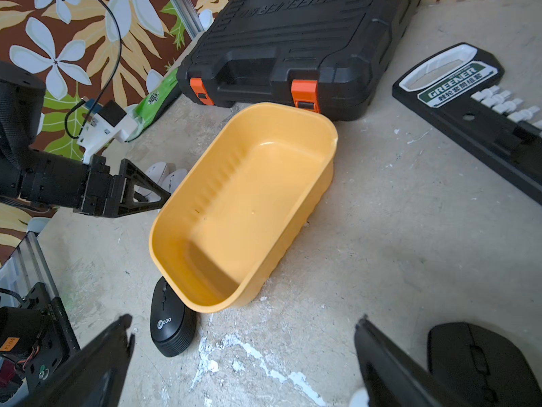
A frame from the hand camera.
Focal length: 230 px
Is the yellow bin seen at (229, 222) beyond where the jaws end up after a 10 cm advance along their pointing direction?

Yep

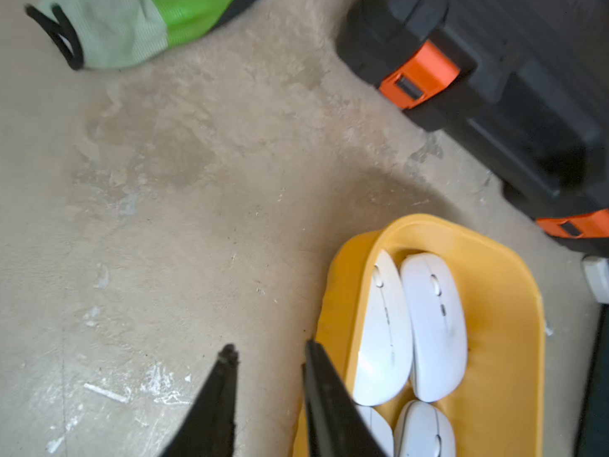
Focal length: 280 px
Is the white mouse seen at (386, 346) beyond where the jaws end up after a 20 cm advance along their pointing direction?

Nope

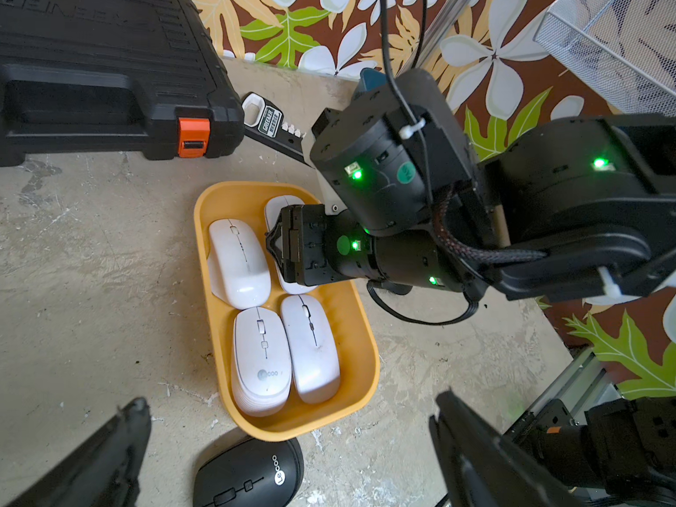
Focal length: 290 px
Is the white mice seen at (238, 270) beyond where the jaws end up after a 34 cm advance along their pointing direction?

Nope

